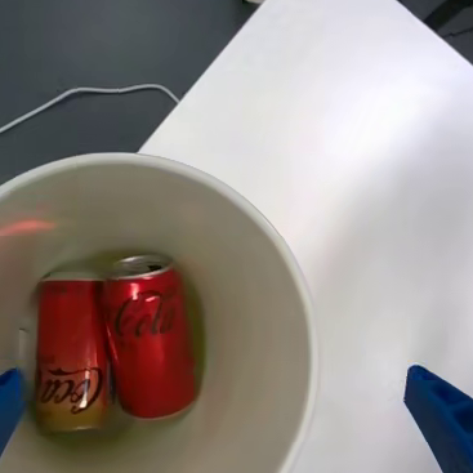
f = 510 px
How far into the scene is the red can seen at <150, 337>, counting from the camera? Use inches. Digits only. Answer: 14.4
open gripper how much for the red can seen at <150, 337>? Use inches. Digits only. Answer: 2.4
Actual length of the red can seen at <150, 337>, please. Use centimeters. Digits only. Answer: 11.9
